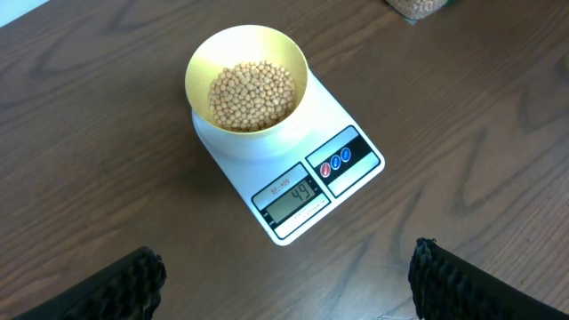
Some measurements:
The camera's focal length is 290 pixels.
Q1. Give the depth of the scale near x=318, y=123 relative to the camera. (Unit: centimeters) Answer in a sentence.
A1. The estimated depth of the scale near x=318, y=123 from the camera is 32.9 centimeters.

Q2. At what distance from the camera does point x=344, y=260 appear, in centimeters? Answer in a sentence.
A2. Along the camera's viewing axis, point x=344, y=260 is 30.5 centimeters out.

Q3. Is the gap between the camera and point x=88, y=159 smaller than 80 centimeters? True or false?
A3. True.

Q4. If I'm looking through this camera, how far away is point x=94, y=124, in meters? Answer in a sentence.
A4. Along the camera's viewing axis, point x=94, y=124 is 0.355 meters out.

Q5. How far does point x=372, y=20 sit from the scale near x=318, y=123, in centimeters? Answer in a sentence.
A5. Point x=372, y=20 lies at a distance from the scale near x=318, y=123 of about 18.5 centimeters.

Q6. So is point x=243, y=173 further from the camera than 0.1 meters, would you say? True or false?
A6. True.

